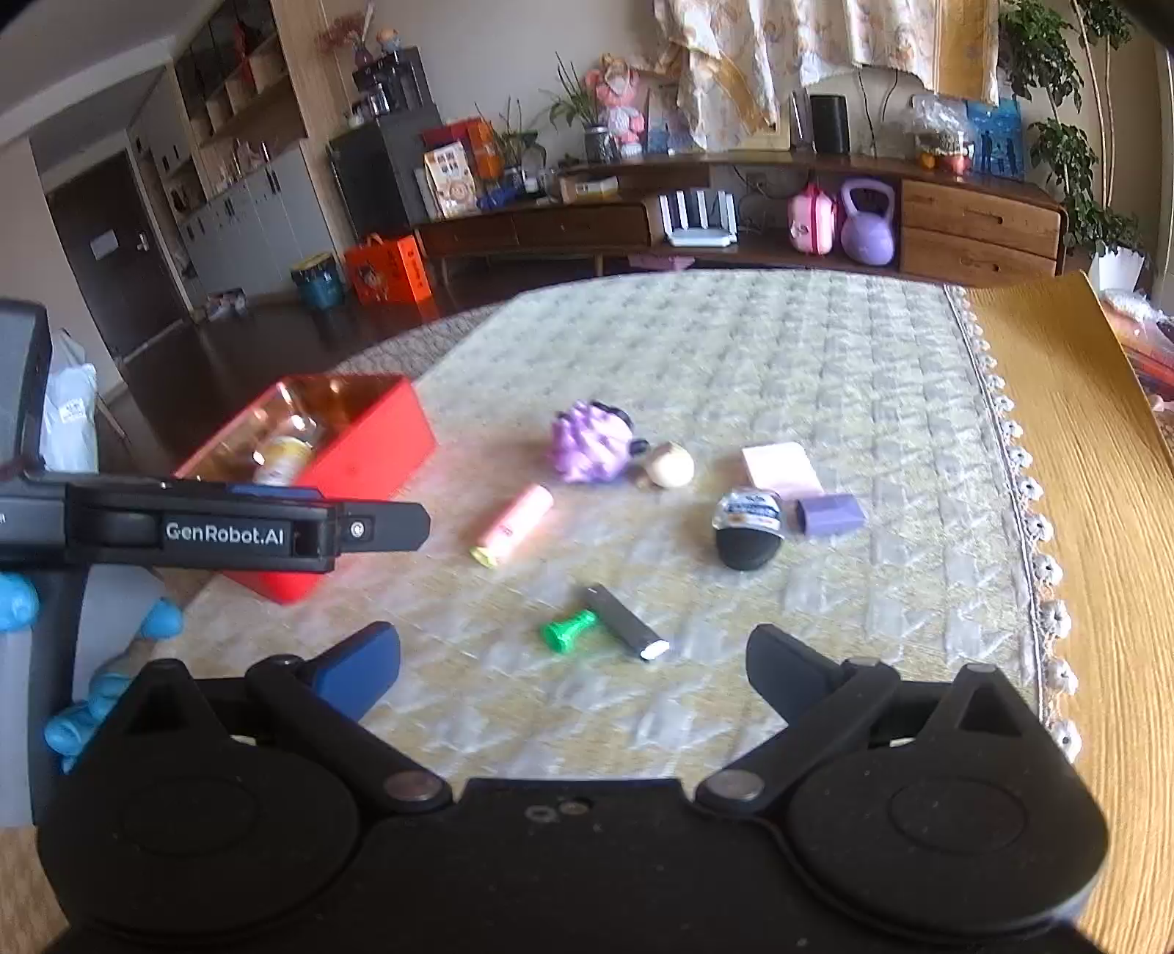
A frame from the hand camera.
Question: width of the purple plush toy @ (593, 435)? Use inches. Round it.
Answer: 2 in.

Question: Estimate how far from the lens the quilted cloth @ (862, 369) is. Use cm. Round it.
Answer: 39 cm.

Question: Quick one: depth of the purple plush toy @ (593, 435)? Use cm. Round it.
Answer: 32 cm.

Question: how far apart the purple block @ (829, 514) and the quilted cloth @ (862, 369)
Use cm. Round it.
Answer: 19 cm.

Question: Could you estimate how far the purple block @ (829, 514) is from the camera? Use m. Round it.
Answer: 0.27 m.

